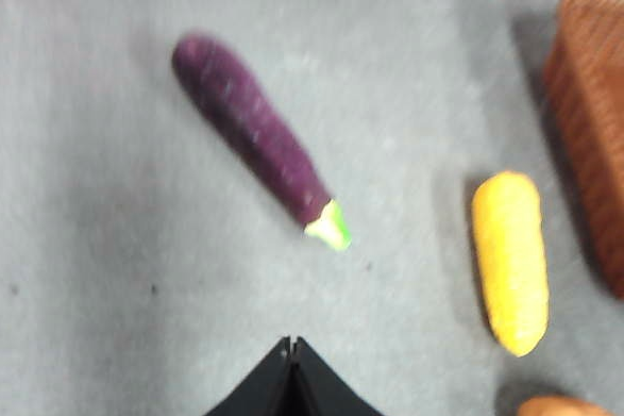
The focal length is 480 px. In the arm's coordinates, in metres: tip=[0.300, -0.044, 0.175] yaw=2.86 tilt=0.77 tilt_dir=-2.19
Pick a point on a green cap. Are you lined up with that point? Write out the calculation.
Green cap: at (330, 228)
Where the gripper would land if lowered straight down: (206, 397)
Gap right in the picture ≈ 0.068 m
Gap up in the picture ≈ 0.102 m
Picture right, in the arm's axes = (cos(yaw), sin(yaw)) = (cos(2.86), sin(2.86)) = (-0.961, 0.278)
Picture up, in the arm's axes = (-sin(yaw), cos(yaw)) = (-0.278, -0.961)
Move = gap right × picture right + gap up × picture up = 0.068 × (-0.961, 0.278) + 0.102 × (-0.278, -0.961) = (-0.094, -0.079) m
Target = tip + move = (0.300, -0.044) + (-0.094, -0.079) = (0.206, -0.123) m
Length of the move = √((-0.094)² + (-0.079)²) = 0.123 m
Lined up (within 0.02 m)? 0.123 ≥ 0.02, so no
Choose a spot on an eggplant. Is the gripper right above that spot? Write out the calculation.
Eggplant: at (221, 85)
Where the gripper would land if lowered straight down: (206, 397)
Gap right in the picture ≈ -0.006 m (measured in the arm's xy plane; from this camera angle, the point appears right of the landing spot)
Gap up in the picture ≈ 0.187 m
Picture right, in the arm's axes = (cos(yaw), sin(yaw)) = (cos(2.86), sin(2.86)) = (-0.961, 0.278)
Picture up, in the arm's axes = (-sin(yaw), cos(yaw)) = (-0.278, -0.961)
Move = gap right × picture right + gap up × picture up = -0.006 × (-0.961, 0.278) + 0.187 × (-0.278, -0.961) = (-0.046, -0.181) m
Target = tip + move = (0.300, -0.044) + (-0.046, -0.181) = (0.254, -0.225) m
Length of the move = √((-0.046)² + (-0.181)²) = 0.187 m
Lined up (within 0.02 m)? 0.187 ≥ 0.02, so no
